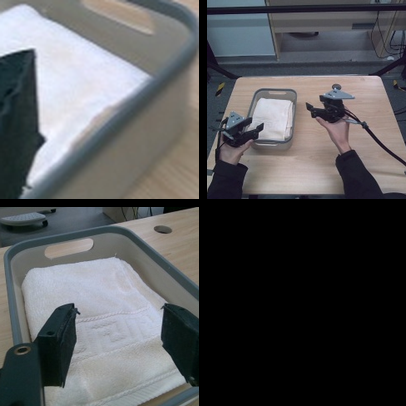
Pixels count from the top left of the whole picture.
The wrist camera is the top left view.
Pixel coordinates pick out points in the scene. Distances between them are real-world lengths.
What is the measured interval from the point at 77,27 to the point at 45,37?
58 millimetres

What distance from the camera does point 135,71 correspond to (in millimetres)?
311

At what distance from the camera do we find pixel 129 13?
14.35 inches

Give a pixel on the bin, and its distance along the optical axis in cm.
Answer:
(171, 39), 30.7 cm

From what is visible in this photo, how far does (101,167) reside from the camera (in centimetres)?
24.6

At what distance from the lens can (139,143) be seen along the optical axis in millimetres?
270

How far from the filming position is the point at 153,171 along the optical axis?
0.31 meters

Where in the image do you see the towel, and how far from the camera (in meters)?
(71, 75), 0.310 meters

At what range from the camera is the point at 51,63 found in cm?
31.9

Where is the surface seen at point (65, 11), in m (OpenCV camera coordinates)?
(-0.030, -0.079, 0.385)

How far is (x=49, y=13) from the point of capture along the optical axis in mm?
397

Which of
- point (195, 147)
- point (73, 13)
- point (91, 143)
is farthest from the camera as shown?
point (73, 13)

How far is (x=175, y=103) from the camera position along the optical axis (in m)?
0.28

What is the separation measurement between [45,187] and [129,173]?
0.08 metres

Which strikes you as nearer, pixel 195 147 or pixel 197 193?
pixel 197 193

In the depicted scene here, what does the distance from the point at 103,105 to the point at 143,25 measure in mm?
96

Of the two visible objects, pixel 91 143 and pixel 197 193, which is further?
pixel 197 193

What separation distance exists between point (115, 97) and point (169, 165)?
0.204ft

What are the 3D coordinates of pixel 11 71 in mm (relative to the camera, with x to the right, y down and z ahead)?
(-18, -6, 89)
